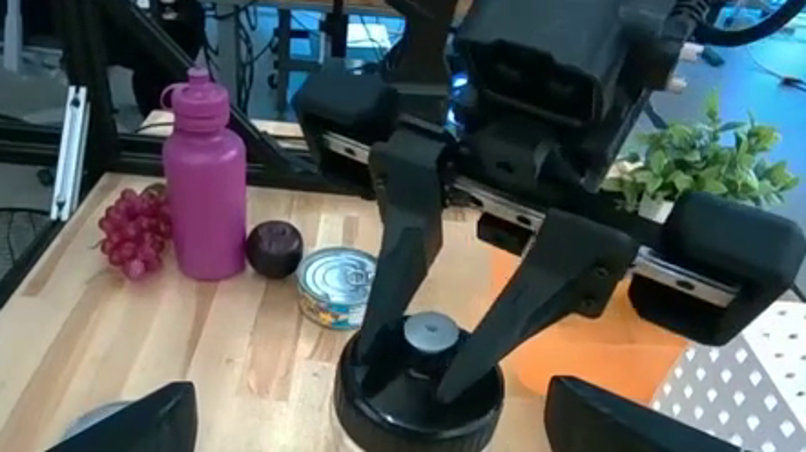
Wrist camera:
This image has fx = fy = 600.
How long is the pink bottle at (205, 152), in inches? Estimated 7.6 in.
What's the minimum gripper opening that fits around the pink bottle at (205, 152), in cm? About 6.8 cm.
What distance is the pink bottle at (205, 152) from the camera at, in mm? The camera is 506 mm from the pink bottle at (205, 152).
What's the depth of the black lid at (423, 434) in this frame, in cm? Around 21.3 cm.
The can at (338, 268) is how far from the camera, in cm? About 55.9 cm from the camera.
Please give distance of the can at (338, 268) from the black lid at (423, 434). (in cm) It's about 35.6 cm.
